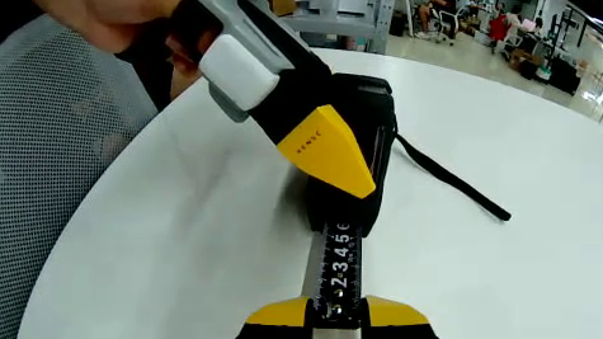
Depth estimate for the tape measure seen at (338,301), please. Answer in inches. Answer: The depth is 4.5 in.
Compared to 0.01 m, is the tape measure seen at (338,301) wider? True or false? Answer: true
